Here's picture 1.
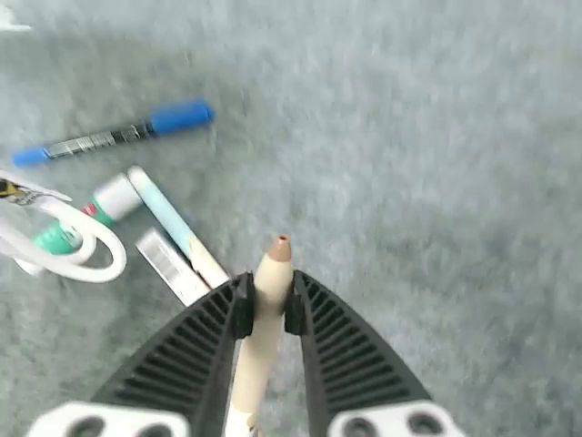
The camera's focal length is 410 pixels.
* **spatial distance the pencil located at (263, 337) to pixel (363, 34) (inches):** 11
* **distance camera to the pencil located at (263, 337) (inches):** 5
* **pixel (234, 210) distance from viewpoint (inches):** 12
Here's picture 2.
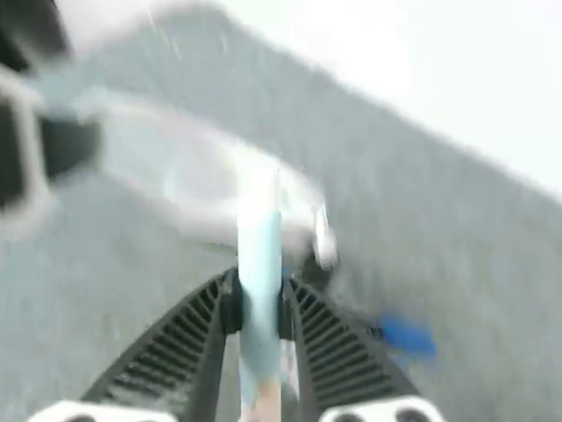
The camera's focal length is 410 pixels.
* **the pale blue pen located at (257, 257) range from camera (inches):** 5
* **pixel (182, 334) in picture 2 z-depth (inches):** 4
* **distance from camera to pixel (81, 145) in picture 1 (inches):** 13
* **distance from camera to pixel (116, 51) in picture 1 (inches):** 14
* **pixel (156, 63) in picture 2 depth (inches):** 20
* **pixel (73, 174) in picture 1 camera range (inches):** 12
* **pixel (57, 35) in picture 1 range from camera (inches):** 14
